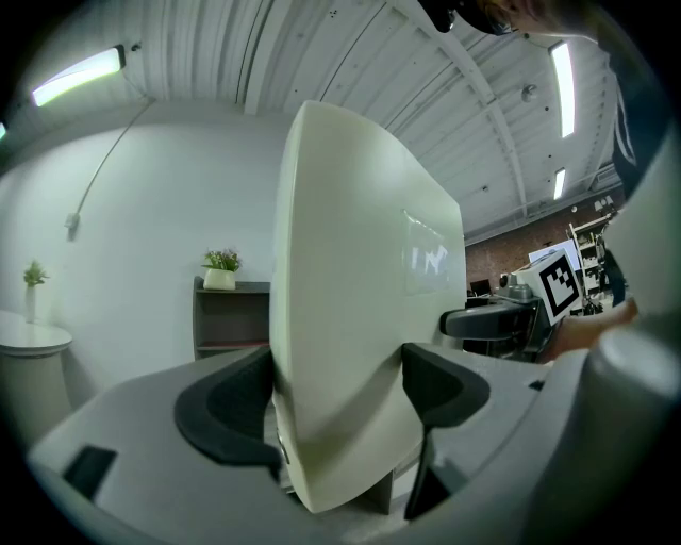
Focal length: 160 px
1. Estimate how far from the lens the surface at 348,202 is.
about 9.9 cm
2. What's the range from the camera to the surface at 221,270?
about 54.1 cm
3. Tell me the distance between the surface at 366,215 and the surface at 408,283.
about 5.9 cm
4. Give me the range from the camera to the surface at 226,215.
about 69.1 cm
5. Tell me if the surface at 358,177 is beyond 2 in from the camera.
yes
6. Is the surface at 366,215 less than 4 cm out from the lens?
no
